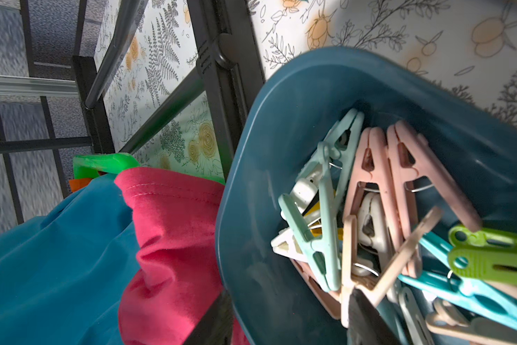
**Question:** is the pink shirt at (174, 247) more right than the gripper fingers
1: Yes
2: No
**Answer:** 2

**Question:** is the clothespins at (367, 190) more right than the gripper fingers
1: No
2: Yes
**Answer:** 2

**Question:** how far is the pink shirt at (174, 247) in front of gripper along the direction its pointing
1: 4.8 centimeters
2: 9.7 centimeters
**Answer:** 1

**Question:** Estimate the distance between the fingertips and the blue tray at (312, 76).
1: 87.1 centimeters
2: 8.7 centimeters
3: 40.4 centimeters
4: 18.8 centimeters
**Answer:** 2

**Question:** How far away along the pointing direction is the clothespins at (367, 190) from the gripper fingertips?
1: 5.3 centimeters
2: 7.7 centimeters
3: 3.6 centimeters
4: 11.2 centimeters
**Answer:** 1

